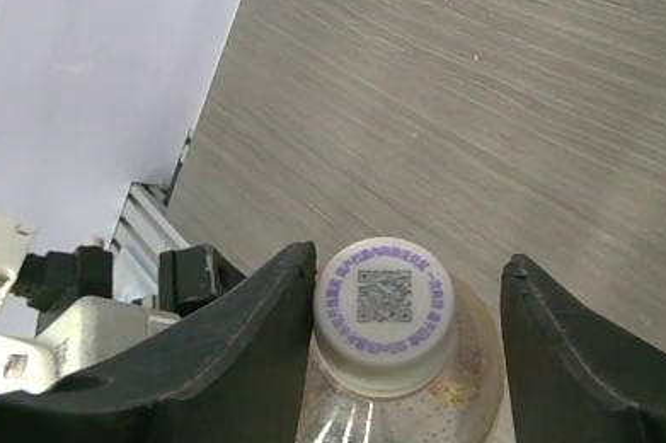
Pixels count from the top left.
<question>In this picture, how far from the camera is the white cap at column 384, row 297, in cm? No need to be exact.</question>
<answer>14 cm</answer>
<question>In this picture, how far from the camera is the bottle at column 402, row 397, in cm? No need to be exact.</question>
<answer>14 cm</answer>
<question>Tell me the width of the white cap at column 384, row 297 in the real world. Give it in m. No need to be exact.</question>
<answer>0.03 m</answer>
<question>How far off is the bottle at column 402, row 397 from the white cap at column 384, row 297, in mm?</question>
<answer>23 mm</answer>
